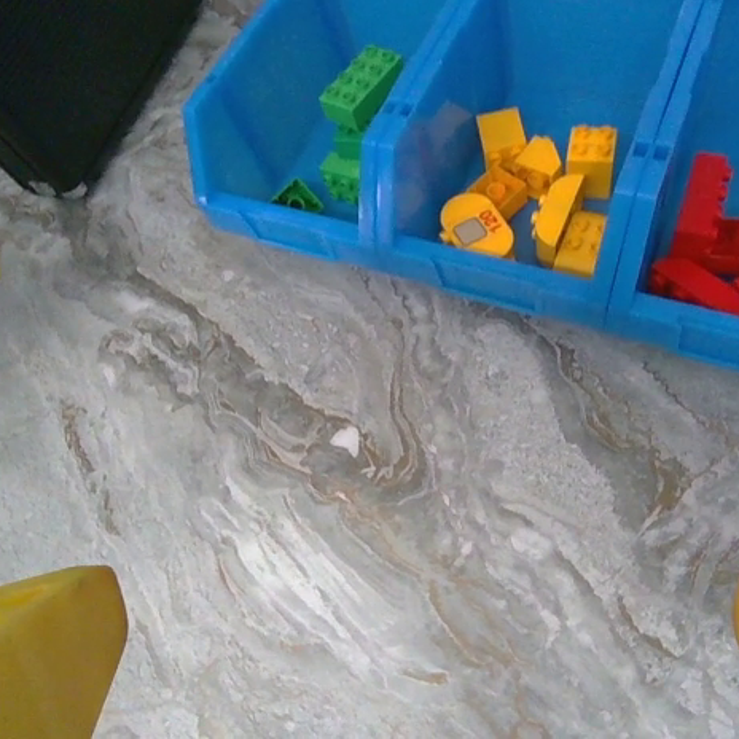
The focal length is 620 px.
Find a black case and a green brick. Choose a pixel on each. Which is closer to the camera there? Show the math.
Black case: at (42, 62), depth: about 49.1 cm
Green brick: at (352, 101), depth: about 44.2 cm
Comparison: 44.2 < 49.1
Closer: green brick
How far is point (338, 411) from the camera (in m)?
0.42
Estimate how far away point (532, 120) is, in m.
0.51
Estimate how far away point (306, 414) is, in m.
0.42
